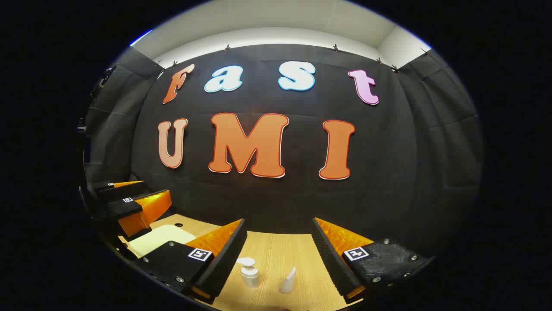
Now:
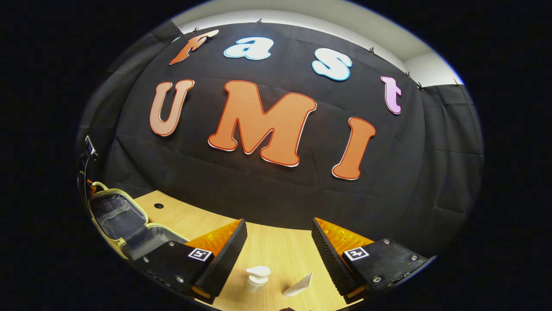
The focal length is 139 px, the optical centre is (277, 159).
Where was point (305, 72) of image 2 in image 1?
[273, 91]
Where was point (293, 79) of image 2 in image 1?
[264, 101]
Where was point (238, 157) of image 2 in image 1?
[234, 176]
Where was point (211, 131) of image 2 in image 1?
[209, 159]
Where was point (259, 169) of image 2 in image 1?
[254, 184]
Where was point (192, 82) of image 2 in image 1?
[185, 120]
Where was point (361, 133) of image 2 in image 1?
[339, 133]
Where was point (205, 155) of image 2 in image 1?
[209, 179]
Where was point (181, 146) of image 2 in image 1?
[188, 174]
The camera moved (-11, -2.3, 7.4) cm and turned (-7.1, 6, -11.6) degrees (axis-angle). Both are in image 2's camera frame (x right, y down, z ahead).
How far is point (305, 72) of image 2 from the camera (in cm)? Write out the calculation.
In image 1: (273, 91)
Lens distortion: too large to triangulate
Depth ≈ 45.5 cm
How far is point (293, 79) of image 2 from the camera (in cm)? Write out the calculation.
In image 1: (264, 101)
Lens distortion: too large to triangulate
Depth ≈ 45.7 cm
